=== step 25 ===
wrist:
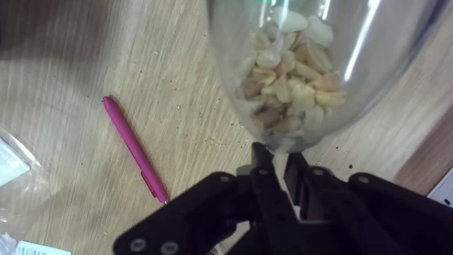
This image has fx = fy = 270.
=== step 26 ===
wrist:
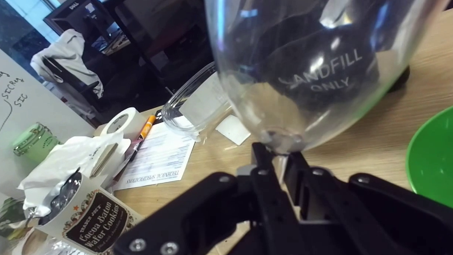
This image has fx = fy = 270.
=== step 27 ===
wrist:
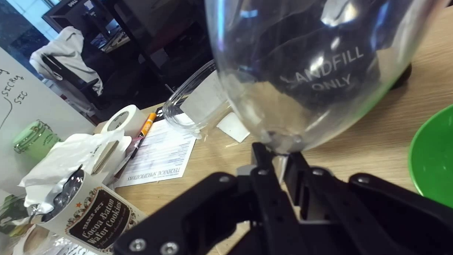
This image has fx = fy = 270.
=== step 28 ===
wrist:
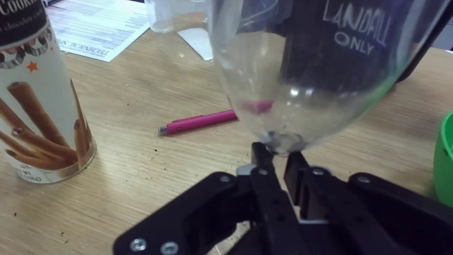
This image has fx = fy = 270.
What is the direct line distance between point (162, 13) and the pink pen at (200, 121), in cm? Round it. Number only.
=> 24
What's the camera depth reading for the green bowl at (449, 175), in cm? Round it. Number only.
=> 20
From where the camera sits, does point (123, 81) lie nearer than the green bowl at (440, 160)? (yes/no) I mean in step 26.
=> no
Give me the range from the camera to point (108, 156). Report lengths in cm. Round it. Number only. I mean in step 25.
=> 31
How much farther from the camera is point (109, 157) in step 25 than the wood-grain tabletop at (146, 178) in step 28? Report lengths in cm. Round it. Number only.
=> 6
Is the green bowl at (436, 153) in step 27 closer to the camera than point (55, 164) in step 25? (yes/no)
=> yes
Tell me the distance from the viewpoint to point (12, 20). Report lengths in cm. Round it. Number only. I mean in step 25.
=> 25
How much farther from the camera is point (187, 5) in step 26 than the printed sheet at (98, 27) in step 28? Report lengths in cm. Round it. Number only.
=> 130
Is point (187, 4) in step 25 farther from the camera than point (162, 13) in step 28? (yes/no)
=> no
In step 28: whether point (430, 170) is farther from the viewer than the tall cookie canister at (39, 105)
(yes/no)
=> yes
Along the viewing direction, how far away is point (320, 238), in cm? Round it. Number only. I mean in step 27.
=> 9
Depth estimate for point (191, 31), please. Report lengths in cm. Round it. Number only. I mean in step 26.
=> 185
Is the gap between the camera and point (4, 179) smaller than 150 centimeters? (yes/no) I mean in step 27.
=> yes
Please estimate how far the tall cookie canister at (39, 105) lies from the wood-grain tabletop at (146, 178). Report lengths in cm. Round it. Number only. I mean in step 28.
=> 11
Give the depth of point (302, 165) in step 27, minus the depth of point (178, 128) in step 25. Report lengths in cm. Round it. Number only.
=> -16
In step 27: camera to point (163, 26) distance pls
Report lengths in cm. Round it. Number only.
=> 176
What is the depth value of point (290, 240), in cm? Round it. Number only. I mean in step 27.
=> 8
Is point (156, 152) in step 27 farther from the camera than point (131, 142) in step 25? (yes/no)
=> yes
